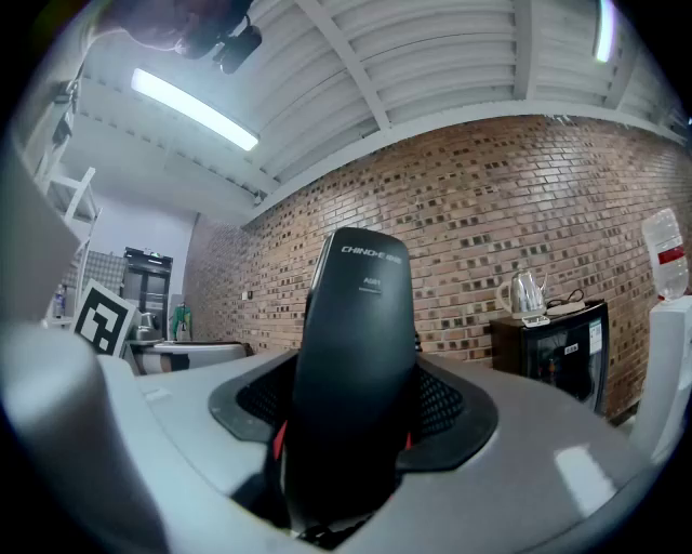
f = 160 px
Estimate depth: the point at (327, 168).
About 1.44m.
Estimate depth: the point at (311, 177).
About 1.52m.
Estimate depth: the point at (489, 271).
About 0.70m.
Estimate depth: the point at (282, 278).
About 1.45m.
